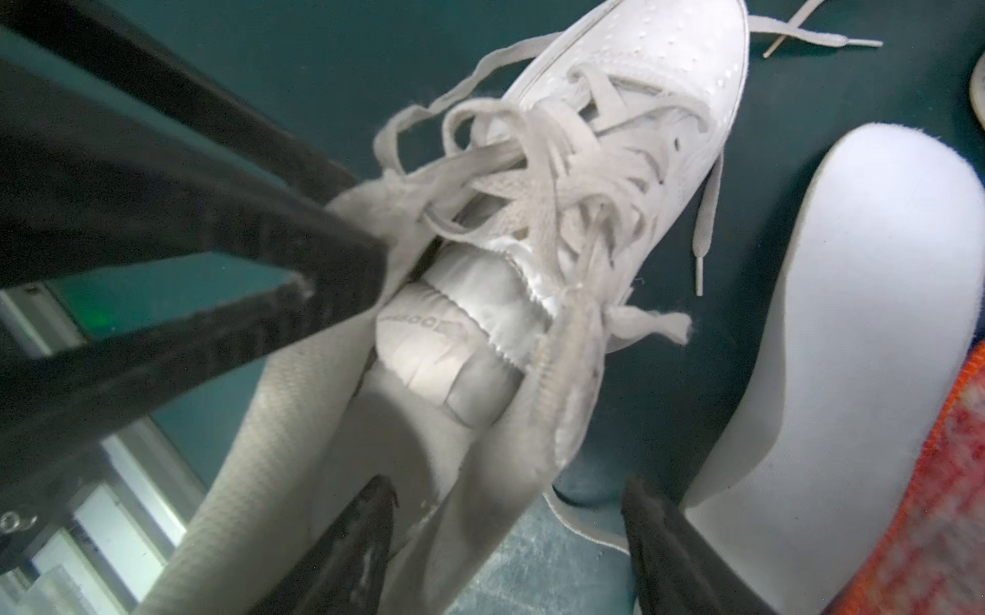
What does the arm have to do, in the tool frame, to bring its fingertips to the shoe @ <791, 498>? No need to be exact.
5 inches to the right / 2 inches down / 1 inch forward

